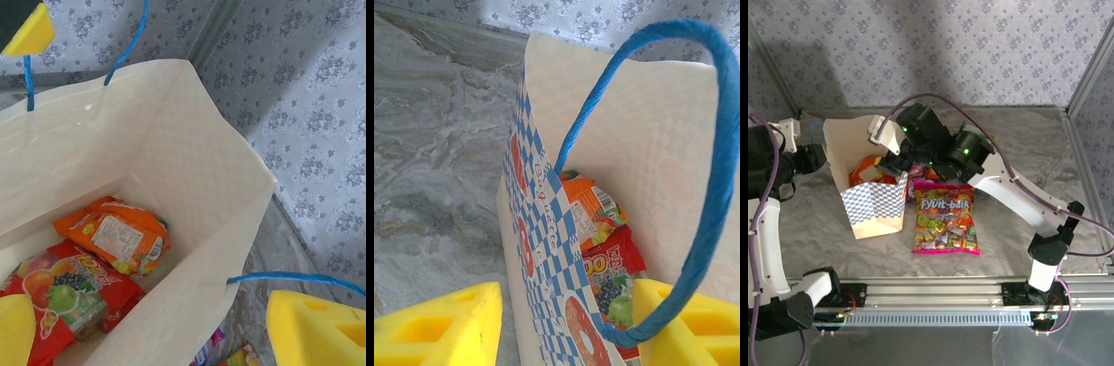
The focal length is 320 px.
- How deep is the orange packet @ x=119, y=233 relative to the fingertips, in the gripper's pointing direction (centimetres)? Format: JSON
- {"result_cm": 29.6}
- What's the camera depth reading for the red packet @ x=70, y=296 (centimetres)? Format: JSON
- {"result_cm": 34.8}
- In image terms, is the red packet @ x=70, y=296 left of the end effector? Format: JSON
- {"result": true}
- How far should the hand move laterally to line up with the orange packet @ x=119, y=233 (centimetres)? Format: JSON Use signs: + is right.
- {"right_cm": -3.8}
